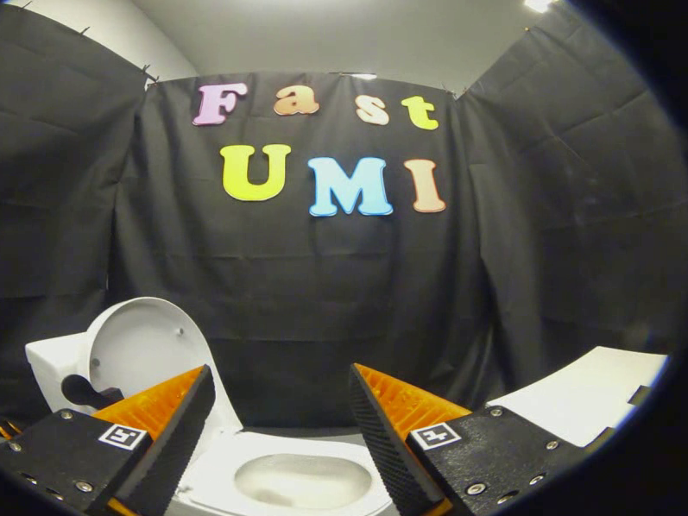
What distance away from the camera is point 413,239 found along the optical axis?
1.26 m

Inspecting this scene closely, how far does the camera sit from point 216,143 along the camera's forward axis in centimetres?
122.6

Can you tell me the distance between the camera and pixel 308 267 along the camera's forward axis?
1178 mm

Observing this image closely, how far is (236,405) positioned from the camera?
3.460 ft

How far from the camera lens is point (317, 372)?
1120 mm

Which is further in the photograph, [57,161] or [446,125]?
[446,125]

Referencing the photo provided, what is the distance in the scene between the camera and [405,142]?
135.6 cm

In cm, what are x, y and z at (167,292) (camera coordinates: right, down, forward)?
(-76.4, 18.0, 106.3)

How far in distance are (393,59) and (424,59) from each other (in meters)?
0.33

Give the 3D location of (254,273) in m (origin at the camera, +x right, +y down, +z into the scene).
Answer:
(-0.374, 0.075, 1.143)

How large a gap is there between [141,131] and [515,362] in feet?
7.11

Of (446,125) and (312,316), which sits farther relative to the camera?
(446,125)

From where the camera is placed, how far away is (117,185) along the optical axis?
1038 mm

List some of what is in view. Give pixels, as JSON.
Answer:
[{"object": "white toilet", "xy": [280, 490]}, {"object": "white tank", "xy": [53, 373]}]

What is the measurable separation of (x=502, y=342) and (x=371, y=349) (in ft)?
1.89

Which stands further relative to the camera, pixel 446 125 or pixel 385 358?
pixel 446 125

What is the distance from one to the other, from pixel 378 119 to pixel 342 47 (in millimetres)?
1736

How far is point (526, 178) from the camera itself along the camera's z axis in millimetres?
964
